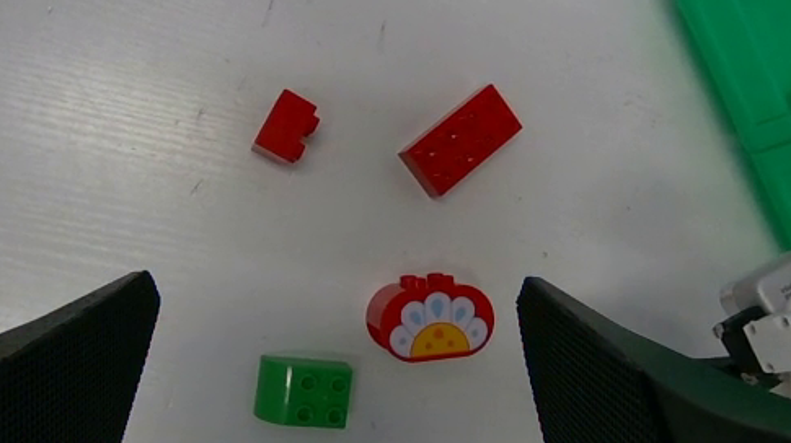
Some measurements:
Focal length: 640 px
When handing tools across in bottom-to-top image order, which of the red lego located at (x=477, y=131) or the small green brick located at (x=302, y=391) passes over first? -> The small green brick
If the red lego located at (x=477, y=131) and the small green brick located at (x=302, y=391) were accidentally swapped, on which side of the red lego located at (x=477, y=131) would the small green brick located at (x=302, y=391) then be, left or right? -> Right
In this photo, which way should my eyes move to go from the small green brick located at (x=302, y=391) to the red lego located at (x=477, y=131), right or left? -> Right
